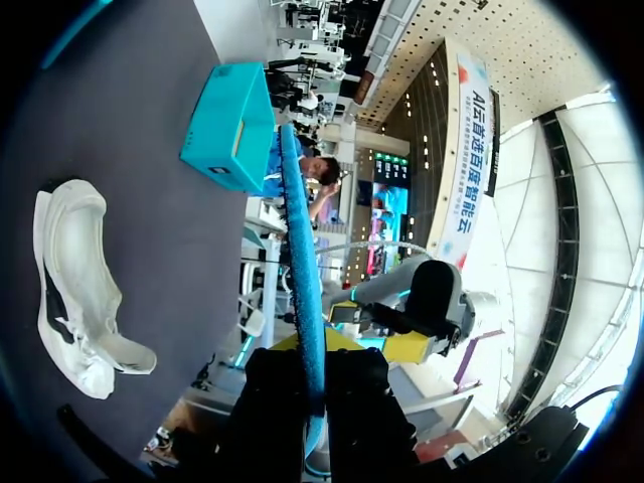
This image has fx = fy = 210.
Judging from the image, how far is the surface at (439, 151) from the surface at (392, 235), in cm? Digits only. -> 320
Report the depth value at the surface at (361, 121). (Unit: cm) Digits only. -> 725
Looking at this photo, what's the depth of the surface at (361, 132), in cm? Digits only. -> 684
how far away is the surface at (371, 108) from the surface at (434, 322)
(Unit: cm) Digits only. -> 884
